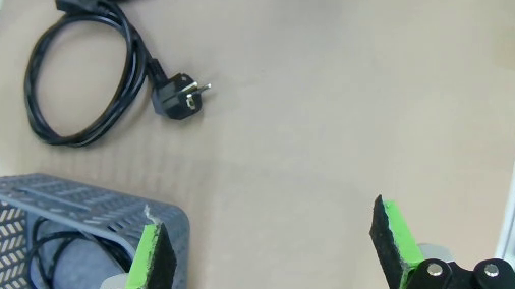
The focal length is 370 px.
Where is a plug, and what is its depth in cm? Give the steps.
Pixel: (176, 98)
Edge pixels: (162, 114), (180, 74)
Size in the image = sqrt((180 - 162)^2 + (114 - 74)^2) = 44 px
Actual size ≈ 3.8 cm
Depth = focal length * actual size / size in the image = 370 * 3.8 / 44 = 32.0 cm
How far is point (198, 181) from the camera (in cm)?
33.1
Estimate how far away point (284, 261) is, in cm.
32.5
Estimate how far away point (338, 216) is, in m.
0.32
